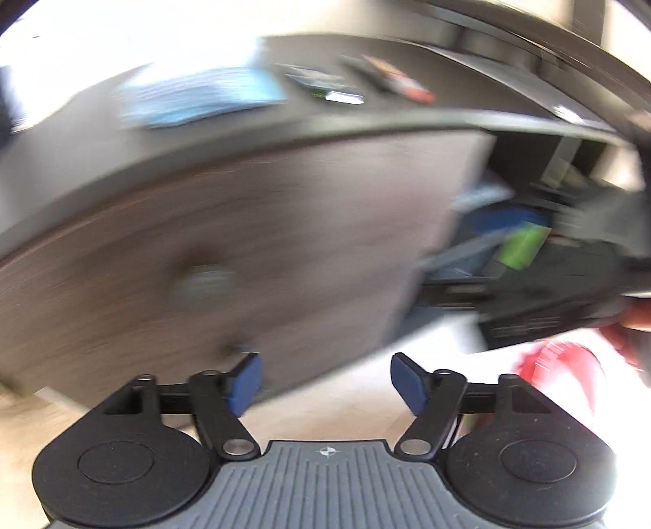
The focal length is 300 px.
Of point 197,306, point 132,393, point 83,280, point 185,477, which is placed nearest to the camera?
point 185,477

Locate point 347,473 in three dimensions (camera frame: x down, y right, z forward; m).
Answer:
(0.038, 0.004, 0.052)

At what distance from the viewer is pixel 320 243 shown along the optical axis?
291 millimetres

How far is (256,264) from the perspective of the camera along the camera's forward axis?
0.273 meters

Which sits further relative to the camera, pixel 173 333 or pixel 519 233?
pixel 519 233

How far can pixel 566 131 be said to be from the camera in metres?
0.343

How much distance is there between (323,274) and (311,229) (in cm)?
7.6

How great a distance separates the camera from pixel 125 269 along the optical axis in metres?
0.202

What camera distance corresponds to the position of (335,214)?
0.268 meters

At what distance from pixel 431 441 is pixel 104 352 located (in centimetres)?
33.6

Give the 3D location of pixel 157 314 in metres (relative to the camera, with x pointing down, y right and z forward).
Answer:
(0.028, -0.166, 0.260)

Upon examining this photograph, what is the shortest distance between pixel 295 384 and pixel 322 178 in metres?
0.496

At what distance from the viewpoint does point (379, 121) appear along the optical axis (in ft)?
0.778

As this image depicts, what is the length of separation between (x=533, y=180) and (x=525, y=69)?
523 mm

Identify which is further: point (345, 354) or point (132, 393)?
point (345, 354)

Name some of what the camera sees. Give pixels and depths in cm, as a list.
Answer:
- blue plastic packet (199, 94): 18.9 cm

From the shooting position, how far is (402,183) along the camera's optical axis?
27.3cm

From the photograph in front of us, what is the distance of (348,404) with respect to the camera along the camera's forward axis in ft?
2.264
